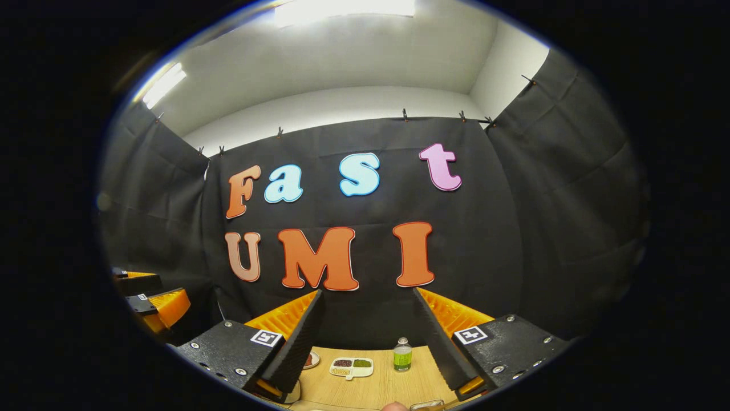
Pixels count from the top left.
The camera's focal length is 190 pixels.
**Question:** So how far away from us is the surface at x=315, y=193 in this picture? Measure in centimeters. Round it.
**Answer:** Maybe 79 cm.

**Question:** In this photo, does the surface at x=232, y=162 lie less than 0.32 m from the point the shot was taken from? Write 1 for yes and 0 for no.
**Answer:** 0

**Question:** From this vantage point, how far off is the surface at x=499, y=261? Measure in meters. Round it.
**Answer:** Close to 0.63 m.

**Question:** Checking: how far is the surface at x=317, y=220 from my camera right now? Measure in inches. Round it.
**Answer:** Roughly 30 in.

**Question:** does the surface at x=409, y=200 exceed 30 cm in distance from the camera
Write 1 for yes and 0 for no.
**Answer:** 1

